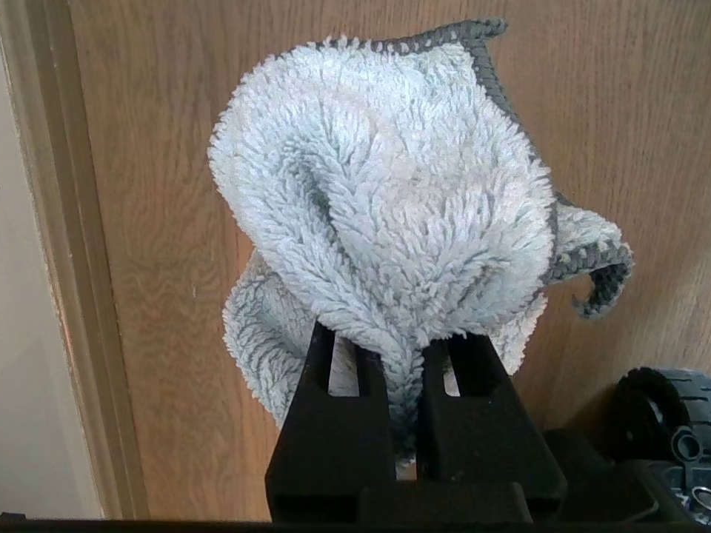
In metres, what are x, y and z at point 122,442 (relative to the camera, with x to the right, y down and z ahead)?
(-0.277, 0.209, 0.563)

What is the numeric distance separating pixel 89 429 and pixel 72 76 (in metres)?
0.35

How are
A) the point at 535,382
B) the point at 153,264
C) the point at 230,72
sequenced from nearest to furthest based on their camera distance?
the point at 230,72, the point at 153,264, the point at 535,382

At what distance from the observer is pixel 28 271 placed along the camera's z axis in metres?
0.40

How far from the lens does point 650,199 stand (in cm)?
47.9

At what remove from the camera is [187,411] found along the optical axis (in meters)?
0.58

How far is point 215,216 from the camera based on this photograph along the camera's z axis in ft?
1.58

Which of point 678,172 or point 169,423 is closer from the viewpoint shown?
point 678,172

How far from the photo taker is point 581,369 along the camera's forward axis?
0.56m

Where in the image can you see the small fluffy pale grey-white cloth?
(384, 215)

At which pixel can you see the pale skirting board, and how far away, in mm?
[65,258], 429 mm

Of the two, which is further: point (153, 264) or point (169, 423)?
point (169, 423)

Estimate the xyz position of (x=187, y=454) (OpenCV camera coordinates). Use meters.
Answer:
(-0.216, 0.241, 0.608)

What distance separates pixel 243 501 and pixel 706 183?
0.65 m

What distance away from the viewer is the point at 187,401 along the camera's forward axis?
0.57m

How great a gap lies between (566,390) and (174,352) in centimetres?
45.6

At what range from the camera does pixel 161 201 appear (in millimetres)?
473

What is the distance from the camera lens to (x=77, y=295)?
17.54 inches

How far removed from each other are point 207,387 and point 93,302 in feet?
0.54
